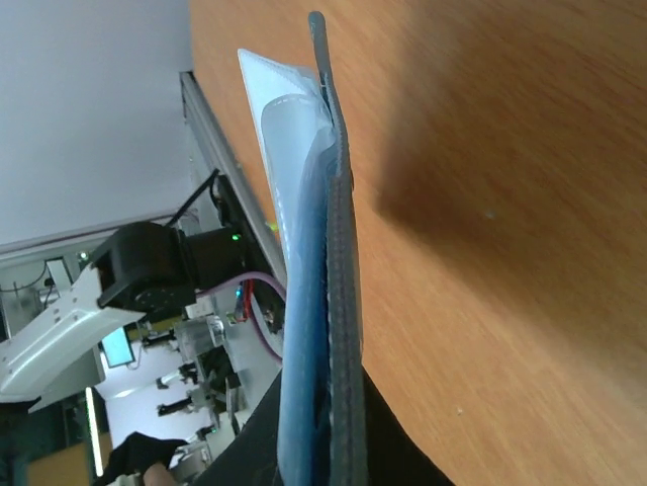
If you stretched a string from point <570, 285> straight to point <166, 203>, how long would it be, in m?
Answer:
That's roughly 0.755 metres.
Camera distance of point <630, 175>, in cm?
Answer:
I'd estimate 9.6 centimetres.
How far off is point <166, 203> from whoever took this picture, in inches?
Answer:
It's about 30.2 inches away.
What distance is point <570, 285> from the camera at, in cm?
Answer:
Roughly 11.7 centimetres from the viewpoint.
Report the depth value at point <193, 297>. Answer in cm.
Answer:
It's 41.8 centimetres away.
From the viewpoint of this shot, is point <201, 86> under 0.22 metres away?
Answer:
Nope.
